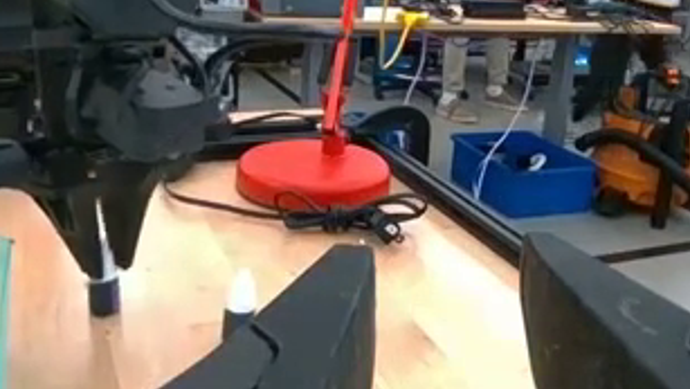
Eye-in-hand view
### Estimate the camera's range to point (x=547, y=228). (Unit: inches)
Somewhere near 105.7 in.

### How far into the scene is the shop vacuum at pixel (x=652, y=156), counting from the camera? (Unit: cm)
264.6 cm from the camera.

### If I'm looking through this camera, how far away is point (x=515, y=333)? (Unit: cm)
It's 47.0 cm away.

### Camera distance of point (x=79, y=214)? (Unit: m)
0.431 m from the camera.

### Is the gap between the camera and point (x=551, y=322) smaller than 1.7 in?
No.

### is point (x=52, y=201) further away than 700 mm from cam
No.

